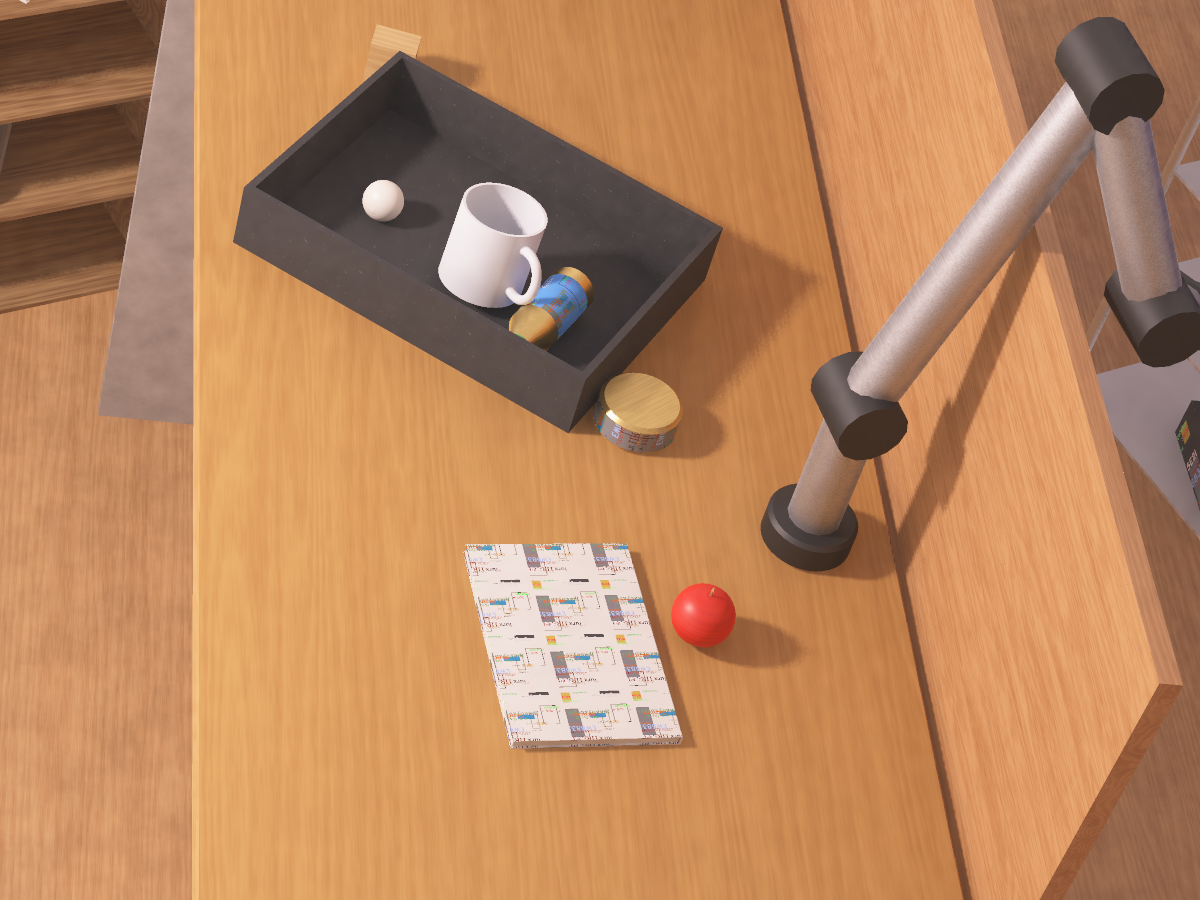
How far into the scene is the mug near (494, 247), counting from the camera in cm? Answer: Roughly 311 cm from the viewpoint.
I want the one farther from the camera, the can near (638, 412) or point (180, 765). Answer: Point (180, 765) is the more distant one.
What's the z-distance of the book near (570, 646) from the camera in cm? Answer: That's 288 cm.
